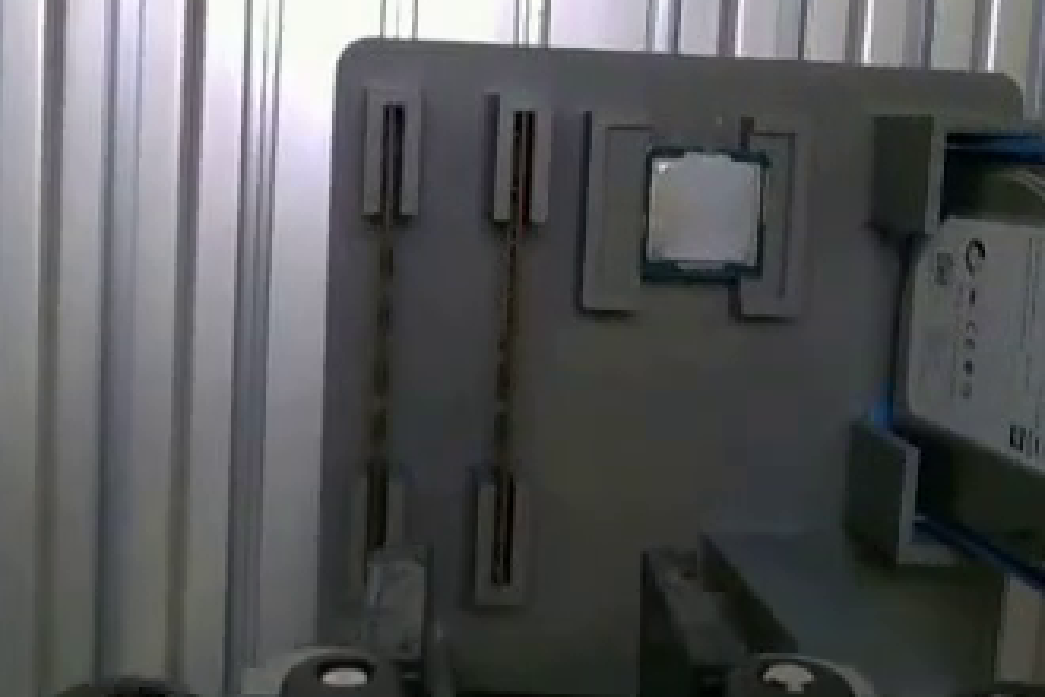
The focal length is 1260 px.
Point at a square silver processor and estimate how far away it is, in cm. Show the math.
Position in the image: (707, 191)
Opposite edges: (701, 275), (707, 152)
Size in the image = sqrt((707 - 701)**2 + (275 - 152)**2) = 123 px
Physical size ~ 3.6 cm
Depth = focal length * physical size / size in the image = 1260 * 3.6 / 123 = 36.9 cm
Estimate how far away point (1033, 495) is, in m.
0.303
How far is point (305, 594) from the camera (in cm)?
37.8
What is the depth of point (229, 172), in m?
0.366
